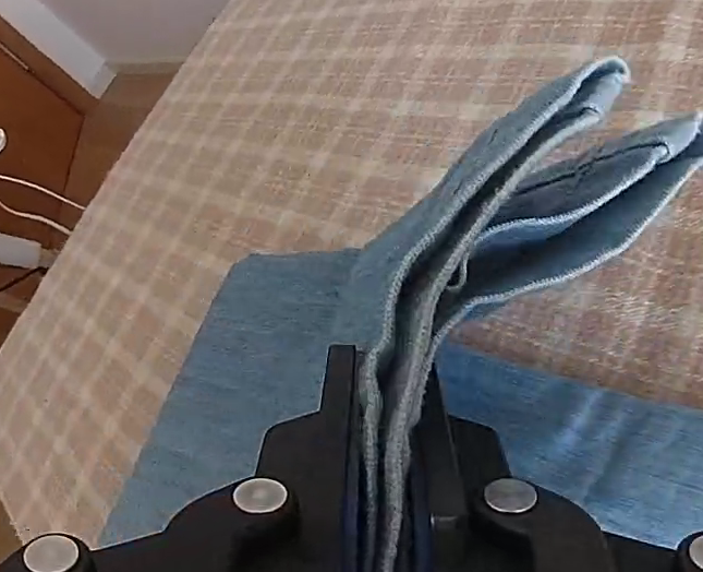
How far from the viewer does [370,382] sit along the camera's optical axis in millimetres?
103

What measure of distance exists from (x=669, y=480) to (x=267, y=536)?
0.488ft

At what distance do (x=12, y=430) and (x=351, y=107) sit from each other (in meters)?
0.329

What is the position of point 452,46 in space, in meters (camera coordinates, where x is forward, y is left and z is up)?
(0.340, -0.055, 0.127)

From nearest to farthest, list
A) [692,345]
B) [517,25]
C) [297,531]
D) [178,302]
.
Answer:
[297,531]
[692,345]
[517,25]
[178,302]

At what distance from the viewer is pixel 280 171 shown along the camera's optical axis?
381mm

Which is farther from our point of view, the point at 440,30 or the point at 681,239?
the point at 440,30

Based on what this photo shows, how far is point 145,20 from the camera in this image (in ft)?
4.112

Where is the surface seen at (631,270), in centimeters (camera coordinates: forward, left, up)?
(22.4, -9.9, 0.3)

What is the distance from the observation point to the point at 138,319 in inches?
15.59

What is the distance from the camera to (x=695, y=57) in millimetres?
242

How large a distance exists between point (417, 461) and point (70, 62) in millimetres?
1762

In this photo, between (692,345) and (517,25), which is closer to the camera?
(692,345)

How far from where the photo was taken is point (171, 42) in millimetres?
1297

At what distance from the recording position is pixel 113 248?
46.6 cm

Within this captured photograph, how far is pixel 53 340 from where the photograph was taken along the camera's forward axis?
457 millimetres

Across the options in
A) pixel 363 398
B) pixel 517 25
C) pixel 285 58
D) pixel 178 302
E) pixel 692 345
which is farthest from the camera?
pixel 285 58

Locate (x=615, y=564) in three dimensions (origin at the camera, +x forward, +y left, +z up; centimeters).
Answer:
(7.2, -3.1, -3.5)

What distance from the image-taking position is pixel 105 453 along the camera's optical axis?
1.170ft

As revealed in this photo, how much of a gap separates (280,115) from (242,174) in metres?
0.045

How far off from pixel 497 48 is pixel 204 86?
0.275 meters

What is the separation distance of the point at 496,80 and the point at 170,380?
22.8cm

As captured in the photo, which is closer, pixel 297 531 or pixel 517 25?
pixel 297 531
